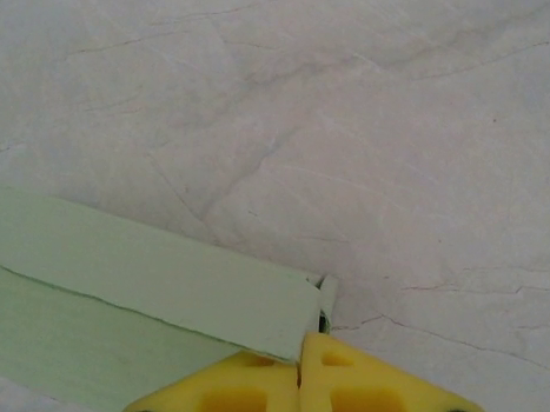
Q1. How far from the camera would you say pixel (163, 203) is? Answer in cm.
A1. 22.8

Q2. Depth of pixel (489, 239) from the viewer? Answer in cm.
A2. 20.4

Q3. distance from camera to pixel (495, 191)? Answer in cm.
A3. 20.5

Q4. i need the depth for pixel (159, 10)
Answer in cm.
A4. 23.5

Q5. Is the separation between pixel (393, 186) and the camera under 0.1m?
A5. No

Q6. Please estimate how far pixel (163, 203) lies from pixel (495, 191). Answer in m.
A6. 0.156

